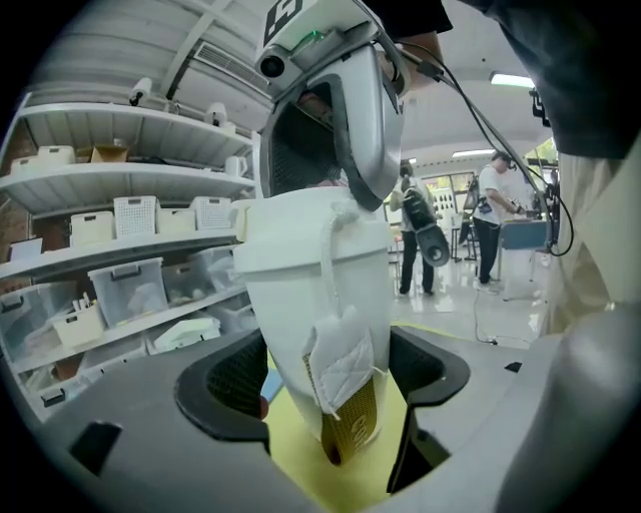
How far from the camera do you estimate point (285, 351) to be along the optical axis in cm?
7.7

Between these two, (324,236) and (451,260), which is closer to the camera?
(324,236)

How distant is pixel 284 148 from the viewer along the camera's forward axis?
108 mm

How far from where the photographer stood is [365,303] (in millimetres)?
71

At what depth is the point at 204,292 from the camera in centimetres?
79.2

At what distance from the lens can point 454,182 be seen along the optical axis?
12.098 ft

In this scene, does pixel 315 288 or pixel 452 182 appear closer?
pixel 315 288

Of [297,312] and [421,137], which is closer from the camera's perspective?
[297,312]

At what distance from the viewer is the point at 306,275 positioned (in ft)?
0.20

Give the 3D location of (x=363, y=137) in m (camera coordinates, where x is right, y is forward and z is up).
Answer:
(0.015, 0.050, 0.046)

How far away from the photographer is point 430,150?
8.997 feet

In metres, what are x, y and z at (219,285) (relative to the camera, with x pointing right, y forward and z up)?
(-0.685, 0.872, -0.195)

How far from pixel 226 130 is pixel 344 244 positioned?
154.7cm

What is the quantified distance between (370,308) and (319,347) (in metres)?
0.03

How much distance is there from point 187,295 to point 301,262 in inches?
41.04

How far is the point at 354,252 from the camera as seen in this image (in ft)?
0.21

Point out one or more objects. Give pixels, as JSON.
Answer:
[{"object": "tea-bag tag", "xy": [345, 392]}]

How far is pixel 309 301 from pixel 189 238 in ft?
3.48
